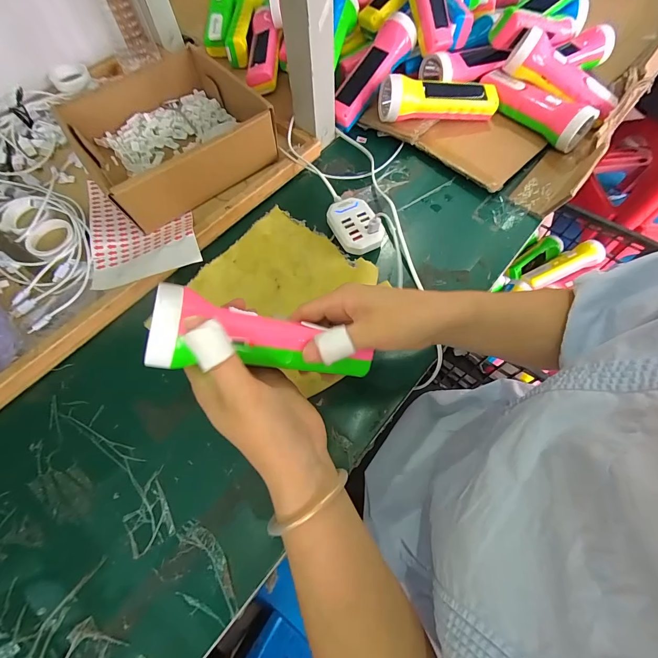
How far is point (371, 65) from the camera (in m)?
0.453
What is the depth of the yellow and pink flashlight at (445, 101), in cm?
46.7
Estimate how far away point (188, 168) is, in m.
0.398
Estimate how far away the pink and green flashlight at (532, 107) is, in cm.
46.6
